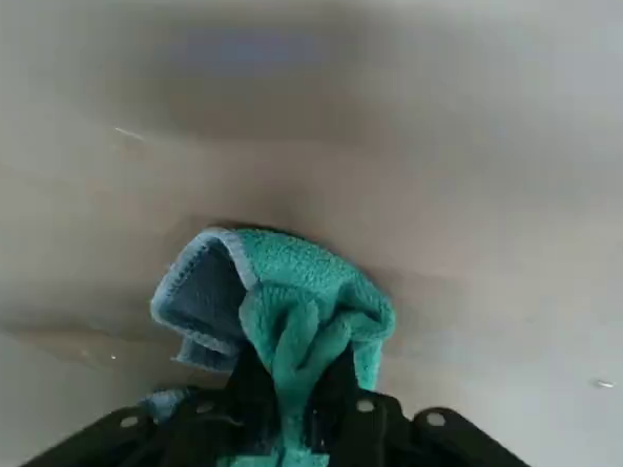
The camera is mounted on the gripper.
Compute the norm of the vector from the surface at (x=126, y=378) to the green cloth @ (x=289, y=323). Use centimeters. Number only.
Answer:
10.1
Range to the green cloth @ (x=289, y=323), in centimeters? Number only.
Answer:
12.7
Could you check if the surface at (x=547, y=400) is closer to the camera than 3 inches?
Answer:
Nope.
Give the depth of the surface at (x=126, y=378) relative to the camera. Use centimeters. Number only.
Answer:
18.3
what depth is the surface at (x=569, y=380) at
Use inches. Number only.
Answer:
8.1
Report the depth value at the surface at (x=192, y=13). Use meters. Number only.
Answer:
0.110
